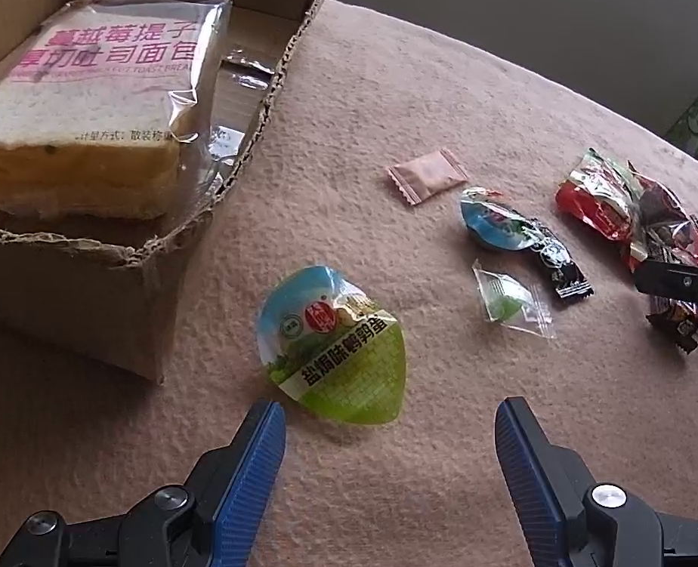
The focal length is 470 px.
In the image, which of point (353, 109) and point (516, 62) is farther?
point (516, 62)

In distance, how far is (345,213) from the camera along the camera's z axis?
19.0 centimetres

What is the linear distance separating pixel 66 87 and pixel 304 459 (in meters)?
0.144

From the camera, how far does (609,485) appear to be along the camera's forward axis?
0.228 ft

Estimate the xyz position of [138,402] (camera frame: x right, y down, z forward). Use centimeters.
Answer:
(-6.1, 3.4, 12.1)

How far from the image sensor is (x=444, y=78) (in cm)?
28.9

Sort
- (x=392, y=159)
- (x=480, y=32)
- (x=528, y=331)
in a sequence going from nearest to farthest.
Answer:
(x=528, y=331) < (x=392, y=159) < (x=480, y=32)

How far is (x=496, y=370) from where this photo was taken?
0.167 meters

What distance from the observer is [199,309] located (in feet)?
0.475

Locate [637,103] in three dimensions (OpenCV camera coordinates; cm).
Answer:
(62.9, -40.6, 83.0)

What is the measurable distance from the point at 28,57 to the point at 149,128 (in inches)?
3.06

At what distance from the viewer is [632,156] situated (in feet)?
1.114

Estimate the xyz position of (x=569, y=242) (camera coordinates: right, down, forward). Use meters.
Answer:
(0.121, -0.023, 0.235)

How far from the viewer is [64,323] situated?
97mm

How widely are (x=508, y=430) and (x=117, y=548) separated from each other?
0.278 feet

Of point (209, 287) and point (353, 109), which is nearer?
point (209, 287)

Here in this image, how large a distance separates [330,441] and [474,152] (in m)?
0.185

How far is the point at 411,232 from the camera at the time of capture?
196mm

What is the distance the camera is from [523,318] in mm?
186

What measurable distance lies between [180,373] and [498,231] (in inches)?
5.44

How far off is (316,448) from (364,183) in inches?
4.72

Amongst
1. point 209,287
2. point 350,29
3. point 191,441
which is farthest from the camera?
point 350,29

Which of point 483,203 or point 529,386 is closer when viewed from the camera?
point 529,386
